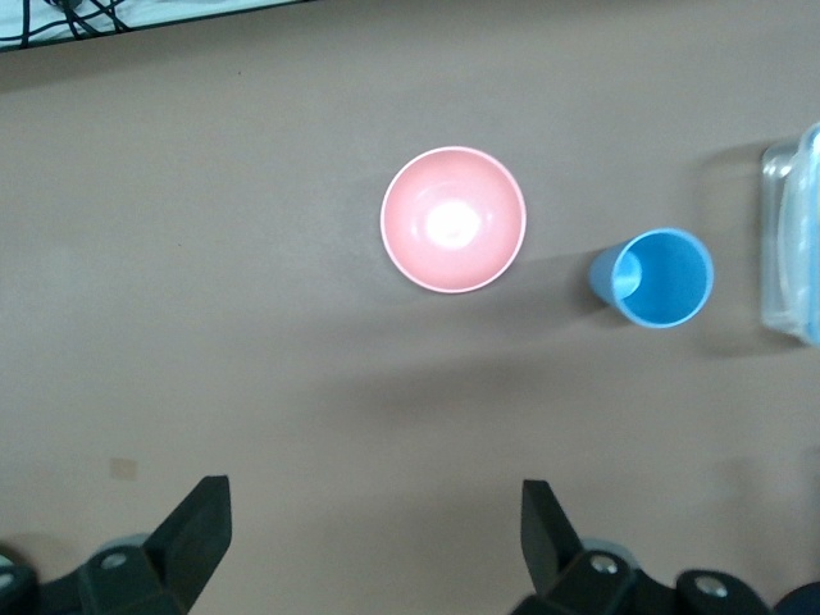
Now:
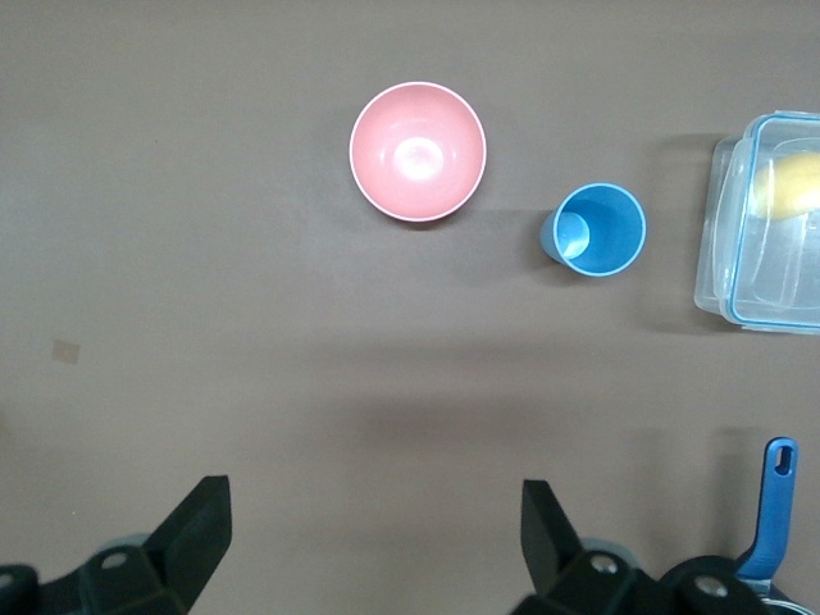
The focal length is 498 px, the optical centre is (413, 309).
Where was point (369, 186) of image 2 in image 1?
[406, 261]
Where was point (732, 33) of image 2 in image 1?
[765, 33]
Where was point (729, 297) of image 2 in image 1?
[809, 320]
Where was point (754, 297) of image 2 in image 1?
out of view
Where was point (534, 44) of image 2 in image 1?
[554, 80]
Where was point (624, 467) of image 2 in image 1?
[711, 501]
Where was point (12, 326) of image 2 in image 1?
[67, 451]
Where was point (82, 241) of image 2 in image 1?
[122, 357]
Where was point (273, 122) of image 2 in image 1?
[294, 206]
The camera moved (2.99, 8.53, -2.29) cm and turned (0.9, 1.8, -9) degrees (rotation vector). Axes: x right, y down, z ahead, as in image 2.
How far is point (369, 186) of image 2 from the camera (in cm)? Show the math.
Same point in image 1: (406, 261)
Lens distortion: small
With the camera's turn undone = (406, 261) rotated by (-0.9, -1.8, 9) degrees = (397, 267)
Disparity in y = 267 - 186 = 81 px
Pixels from centre = 267 - 309 = -42 px
Depth = (focal length * move down - pixels from centre * move ahead) / disparity = (498 * 8.53 - (-42) * (-2.29)) / 81 = (4247.94 - 96.18) / 81 = 4151.76 / 81 = 51.3 cm
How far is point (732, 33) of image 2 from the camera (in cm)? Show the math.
Same point in image 1: (765, 33)
Lens distortion: small
With the camera's turn undone = (765, 33) rotated by (-0.9, -1.8, 9) degrees = (776, 104)
Disparity in y = 104 - 33 = 71 px
Pixels from centre = 104 - 309 = -205 px
Depth = (focal length * move down - pixels from centre * move ahead) / disparity = (498 * 8.53 - (-205) * (-2.29)) / 71 = (4247.94 - 469.45) / 71 = 3778.49 / 71 = 53.2 cm
